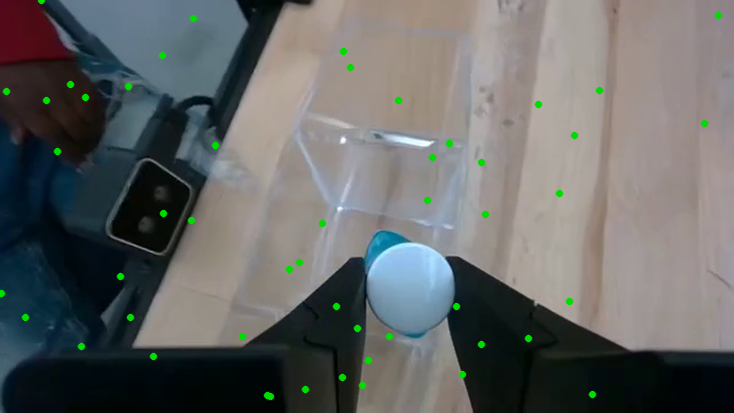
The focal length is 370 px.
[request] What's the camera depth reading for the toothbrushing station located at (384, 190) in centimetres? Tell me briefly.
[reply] Close to 21.5 cm.
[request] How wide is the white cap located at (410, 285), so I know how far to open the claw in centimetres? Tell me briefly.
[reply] The white cap located at (410, 285): about 2.2 cm.
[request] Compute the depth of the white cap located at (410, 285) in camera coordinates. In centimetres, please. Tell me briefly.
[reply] 9.2 cm.
